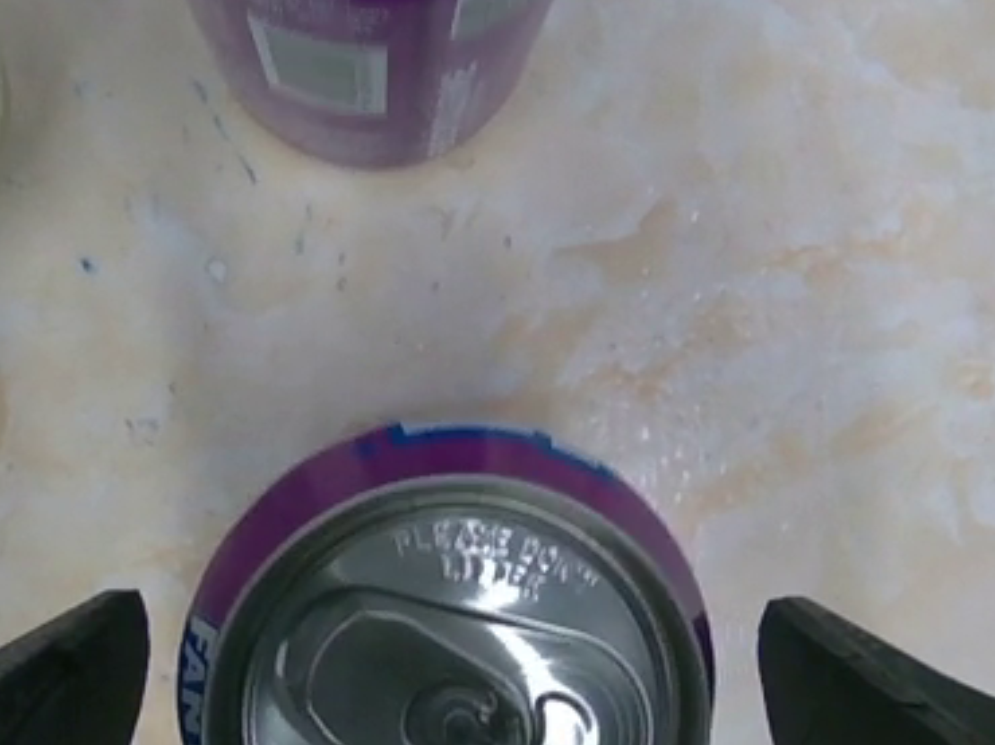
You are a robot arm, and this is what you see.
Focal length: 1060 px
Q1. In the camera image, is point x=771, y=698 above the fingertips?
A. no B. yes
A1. A.

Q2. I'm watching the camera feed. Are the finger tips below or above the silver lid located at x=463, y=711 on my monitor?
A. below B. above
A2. B.

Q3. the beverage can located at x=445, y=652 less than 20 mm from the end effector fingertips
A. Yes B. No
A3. B.

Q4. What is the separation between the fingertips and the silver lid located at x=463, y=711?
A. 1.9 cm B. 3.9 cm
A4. B.

